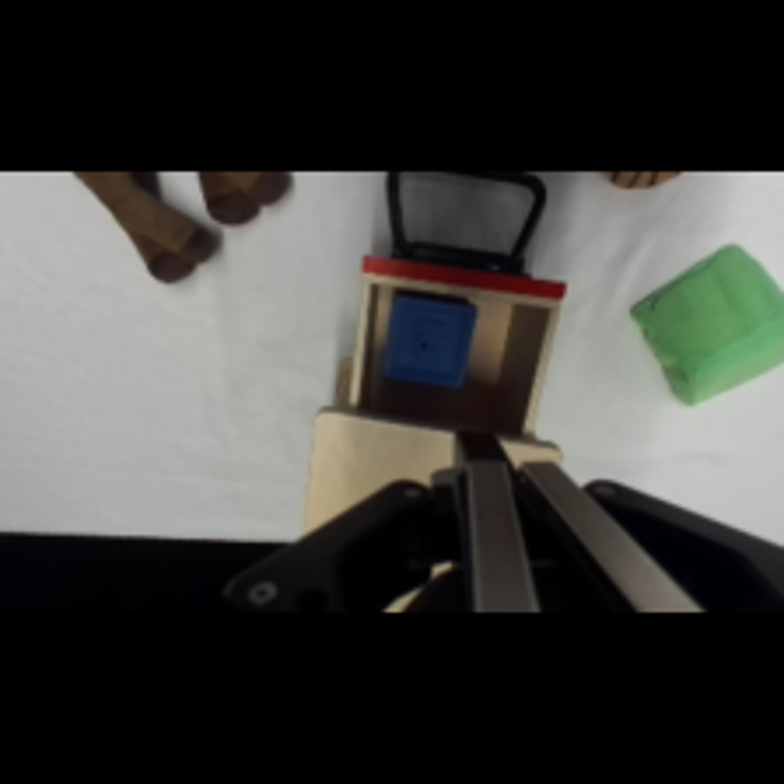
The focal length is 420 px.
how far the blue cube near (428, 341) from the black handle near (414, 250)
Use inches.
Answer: My estimate is 2.4 in.
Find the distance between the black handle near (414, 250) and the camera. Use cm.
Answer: The black handle near (414, 250) sits about 27.7 cm away.
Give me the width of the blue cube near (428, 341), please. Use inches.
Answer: 2.1 in, roughly.
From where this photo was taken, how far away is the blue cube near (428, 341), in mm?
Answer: I'd estimate 284 mm.
